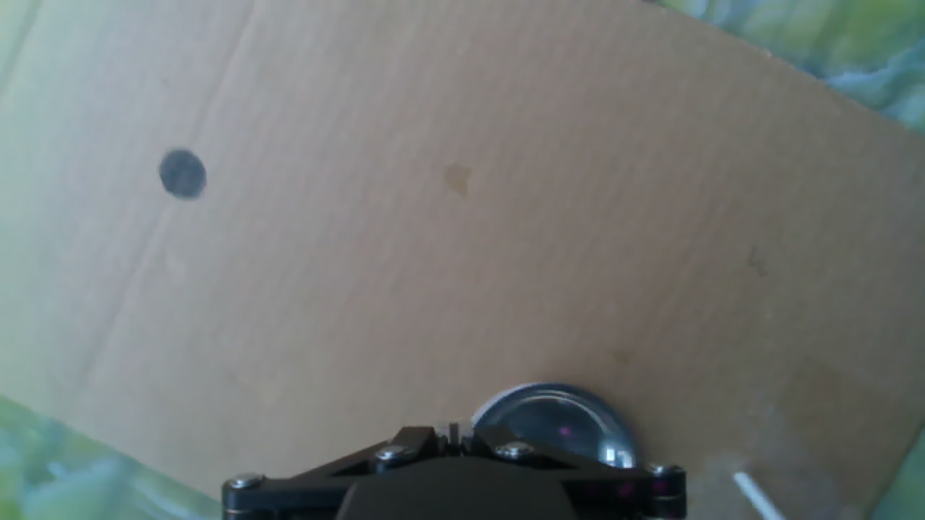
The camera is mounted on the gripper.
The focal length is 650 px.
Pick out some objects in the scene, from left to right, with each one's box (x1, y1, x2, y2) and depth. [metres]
dark gray round disc: [159, 149, 207, 199]; 0.264 m
dark gray round disc: [473, 383, 639, 468]; 0.271 m

